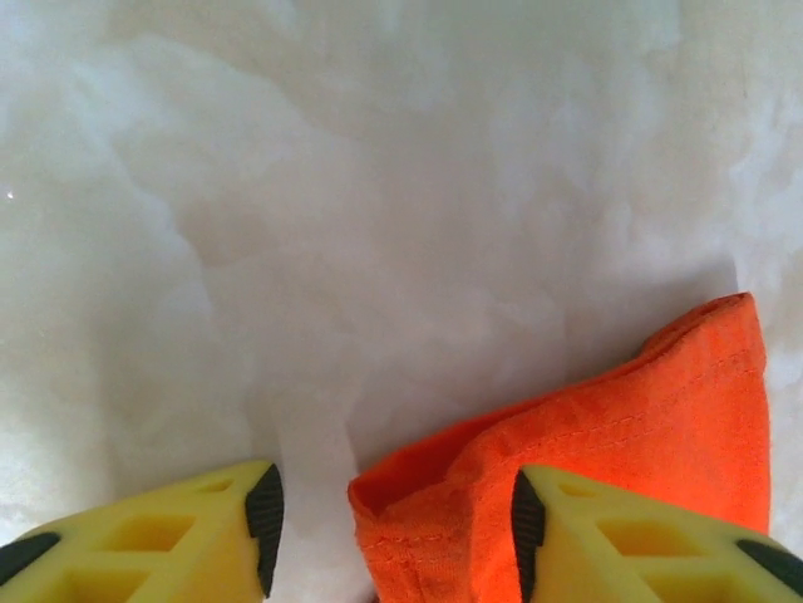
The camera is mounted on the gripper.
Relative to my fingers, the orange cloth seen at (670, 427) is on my right.
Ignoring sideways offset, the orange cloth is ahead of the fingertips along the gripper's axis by 30 millimetres.
